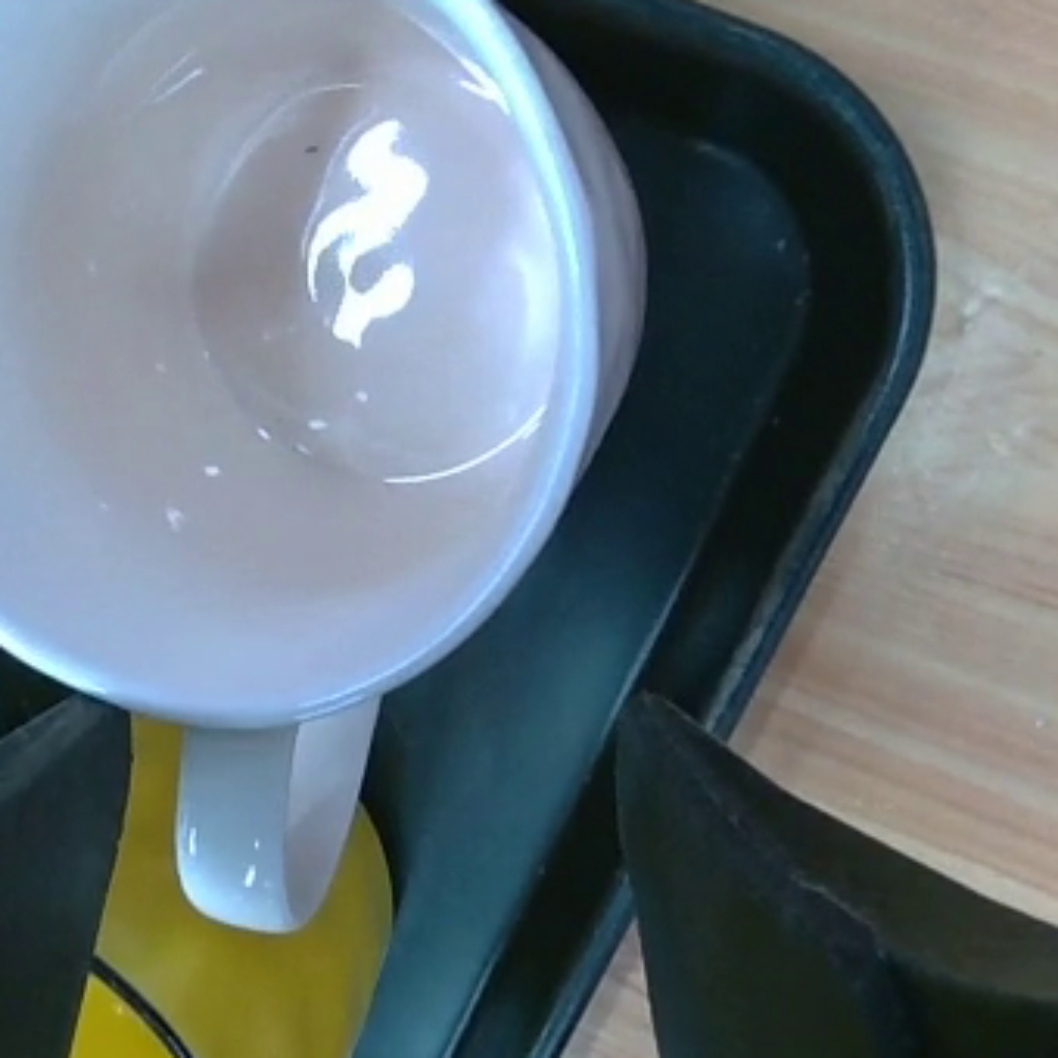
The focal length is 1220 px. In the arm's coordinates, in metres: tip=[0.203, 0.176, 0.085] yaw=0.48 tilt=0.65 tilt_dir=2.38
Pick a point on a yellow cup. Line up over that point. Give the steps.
Yellow cup: pixel (219, 1028)
Spot straight below the gripper: (479, 577)
Offset right in the picture ≈ -0.021 m
Offset up in the picture ≈ -0.045 m
Picture right, in the arm's axes = (cos(yaw), sin(yaw)) = (cos(0.48), sin(0.48)) = (0.887, 0.462)
Picture up, in the arm's axes = (-sin(yaw), cos(yaw)) = (-0.462, 0.887)
Move = offset right · picture right + offset up · picture up = -0.021 · (0.887, 0.462) + (-0.045) · (-0.462, 0.887) = (0.002, -0.050) m
Goal = tip + move = (0.203, 0.176) + (0.002, -0.050) = (0.205, 0.126) m
Distance to move = √(0.002² + (-0.050)²) = 0.050 m
Lined up before moving (within 0.02 m)? 0.050 ≥ 0.02, so no
